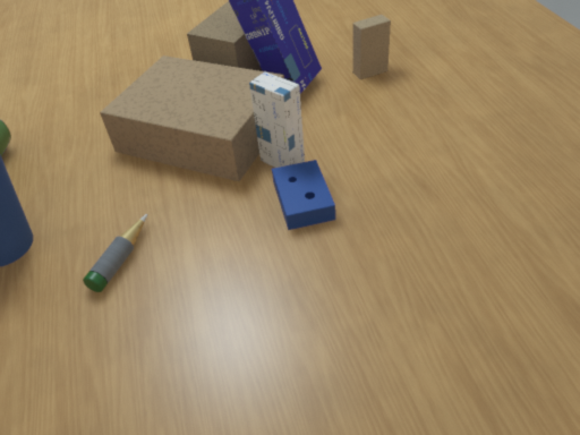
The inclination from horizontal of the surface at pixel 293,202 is 0 degrees.
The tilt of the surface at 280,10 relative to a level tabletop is 68 degrees.
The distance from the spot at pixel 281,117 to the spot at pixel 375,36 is 8 inches.
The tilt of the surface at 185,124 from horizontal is 2 degrees.
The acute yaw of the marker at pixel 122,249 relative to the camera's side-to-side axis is 69 degrees.
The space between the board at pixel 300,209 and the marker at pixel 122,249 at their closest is 5 inches.
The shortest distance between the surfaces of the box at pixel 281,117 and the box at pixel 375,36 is 6 inches.
